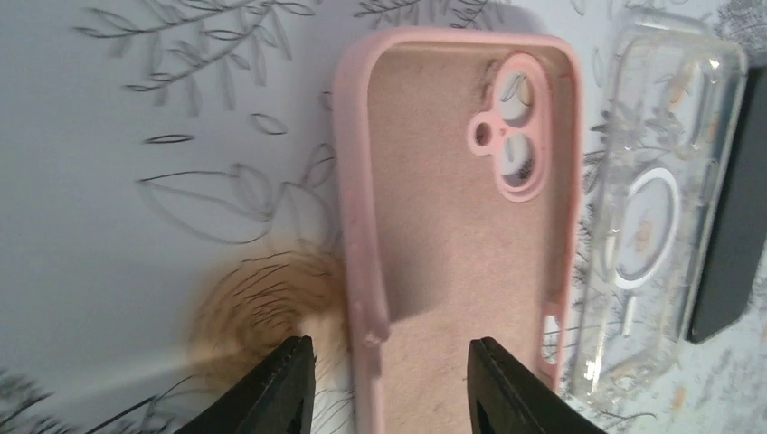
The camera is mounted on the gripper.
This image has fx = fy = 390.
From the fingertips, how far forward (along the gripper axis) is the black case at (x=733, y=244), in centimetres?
Roughly 11.5 centimetres.

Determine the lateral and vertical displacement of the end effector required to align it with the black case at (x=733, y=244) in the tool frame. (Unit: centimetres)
You'd move 18.6 centimetres right and 3.1 centimetres down.

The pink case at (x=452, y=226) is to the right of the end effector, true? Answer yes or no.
yes

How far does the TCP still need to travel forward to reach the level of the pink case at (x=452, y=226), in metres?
Around 0.030 metres to go.

